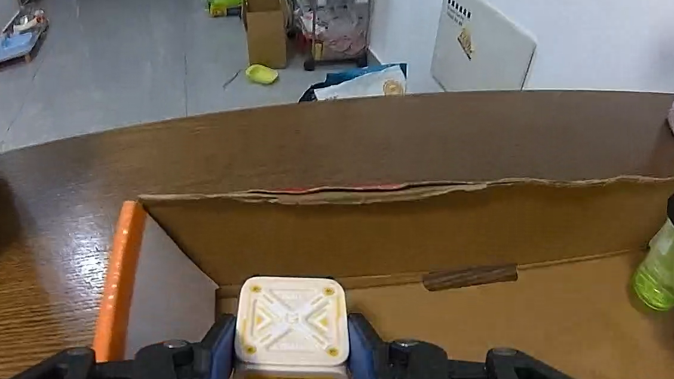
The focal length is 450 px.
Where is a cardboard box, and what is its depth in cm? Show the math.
Pixel: (263, 12)
Edge pixels: (246, 31), (285, 28)
Span in the image = sqrt((285 - 246)^2 + (31 - 28)^2) = 39 px
Physical span: about 16.3 cm
Depth = focal length * physical span / span in the image = 450 * 16.3 / 39 = 188.1 cm
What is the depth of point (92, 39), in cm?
221.0
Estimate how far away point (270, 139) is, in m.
0.31
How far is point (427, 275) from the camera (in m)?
0.22
